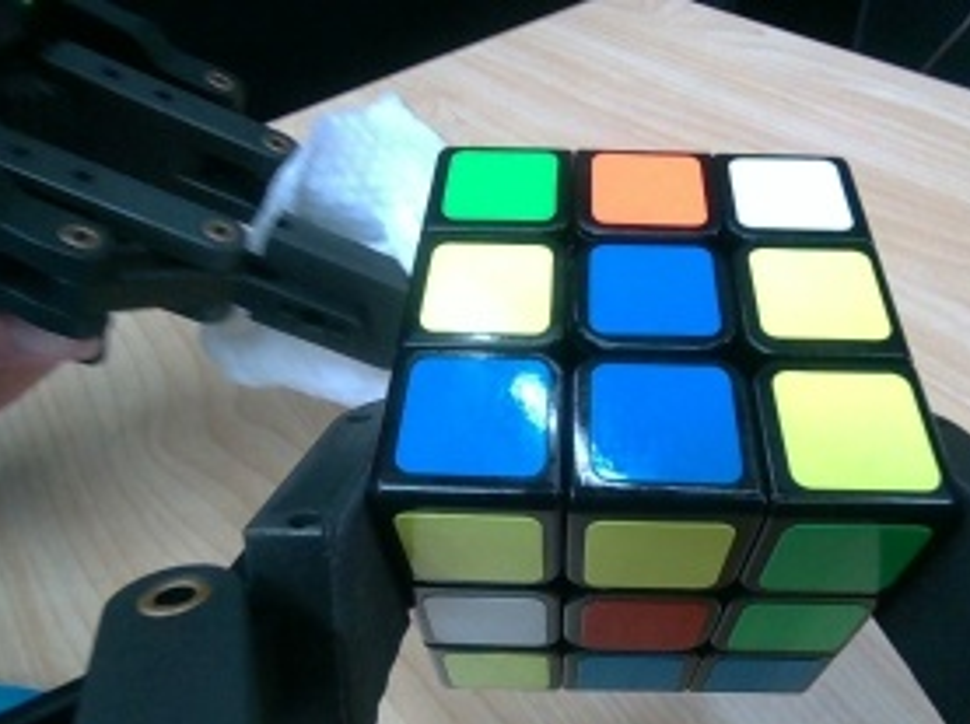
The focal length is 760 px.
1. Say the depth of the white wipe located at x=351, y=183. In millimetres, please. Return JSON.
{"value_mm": 148}
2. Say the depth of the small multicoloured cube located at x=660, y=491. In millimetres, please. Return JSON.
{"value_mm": 63}
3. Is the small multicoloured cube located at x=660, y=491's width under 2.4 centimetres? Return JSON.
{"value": false}
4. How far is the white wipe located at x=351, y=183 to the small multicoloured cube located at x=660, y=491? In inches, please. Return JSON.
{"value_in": 4.3}
